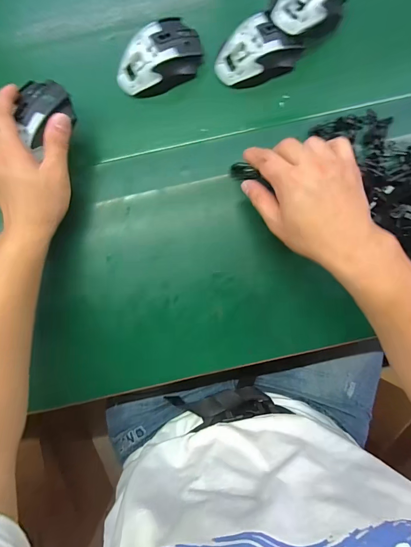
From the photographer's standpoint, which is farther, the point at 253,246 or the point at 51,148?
the point at 253,246

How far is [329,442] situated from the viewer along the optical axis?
33.5cm

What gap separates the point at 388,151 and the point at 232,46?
242mm

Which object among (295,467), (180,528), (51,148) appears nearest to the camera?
(180,528)

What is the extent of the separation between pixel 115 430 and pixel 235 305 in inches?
11.67

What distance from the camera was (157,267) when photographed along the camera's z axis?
405 mm

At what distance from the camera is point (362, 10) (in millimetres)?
1024

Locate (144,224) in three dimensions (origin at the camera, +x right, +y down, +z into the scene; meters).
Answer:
(-0.079, -0.065, 0.403)

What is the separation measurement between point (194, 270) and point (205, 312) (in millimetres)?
56

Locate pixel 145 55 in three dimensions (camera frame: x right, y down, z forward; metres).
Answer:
(-0.074, -0.272, 0.383)

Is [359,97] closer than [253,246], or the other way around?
[253,246]

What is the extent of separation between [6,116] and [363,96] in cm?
123.9

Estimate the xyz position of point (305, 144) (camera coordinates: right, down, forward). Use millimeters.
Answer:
(104, -135, 321)

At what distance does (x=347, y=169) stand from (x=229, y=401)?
0.988ft

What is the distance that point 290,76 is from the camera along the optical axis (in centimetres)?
120.6

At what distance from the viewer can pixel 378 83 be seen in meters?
1.09

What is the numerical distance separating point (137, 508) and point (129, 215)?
0.31 metres

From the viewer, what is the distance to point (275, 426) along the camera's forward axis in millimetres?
371

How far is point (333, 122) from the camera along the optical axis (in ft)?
1.30

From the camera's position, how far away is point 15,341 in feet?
1.04

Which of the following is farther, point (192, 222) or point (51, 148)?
point (192, 222)

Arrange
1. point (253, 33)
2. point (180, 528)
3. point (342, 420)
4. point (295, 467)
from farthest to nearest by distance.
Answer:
point (342, 420) > point (253, 33) > point (295, 467) > point (180, 528)

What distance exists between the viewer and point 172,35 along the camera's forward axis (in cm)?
38.2
